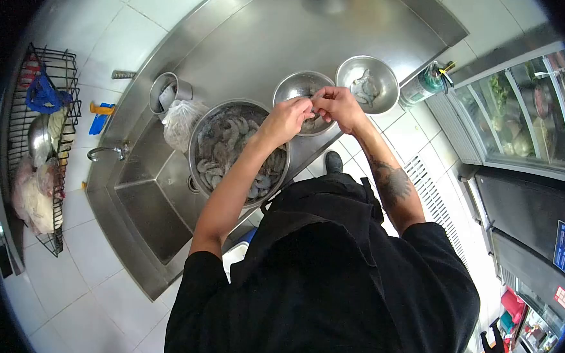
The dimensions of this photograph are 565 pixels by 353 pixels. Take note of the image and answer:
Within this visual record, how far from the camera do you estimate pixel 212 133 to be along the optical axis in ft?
1.833

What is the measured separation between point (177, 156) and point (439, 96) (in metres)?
1.779

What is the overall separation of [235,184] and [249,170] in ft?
0.130

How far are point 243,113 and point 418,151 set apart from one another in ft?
4.466

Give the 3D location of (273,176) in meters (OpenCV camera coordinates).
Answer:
(-0.025, -0.001, 0.556)

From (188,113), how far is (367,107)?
56.7 cm

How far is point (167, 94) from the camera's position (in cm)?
61.2

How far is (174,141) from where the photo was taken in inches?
23.06

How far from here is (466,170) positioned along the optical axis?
108.8 centimetres

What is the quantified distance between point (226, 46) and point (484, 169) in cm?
188.6

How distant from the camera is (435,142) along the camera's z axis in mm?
1235

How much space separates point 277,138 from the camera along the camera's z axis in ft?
1.220

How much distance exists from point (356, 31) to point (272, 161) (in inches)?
24.17

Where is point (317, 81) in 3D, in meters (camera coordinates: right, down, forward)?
(0.102, -0.293, 0.554)

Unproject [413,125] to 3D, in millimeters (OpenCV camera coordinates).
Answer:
(978, -400, 1237)

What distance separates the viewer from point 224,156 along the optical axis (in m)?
0.569

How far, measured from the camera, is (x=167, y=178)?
109.9cm

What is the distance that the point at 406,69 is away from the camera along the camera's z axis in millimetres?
515
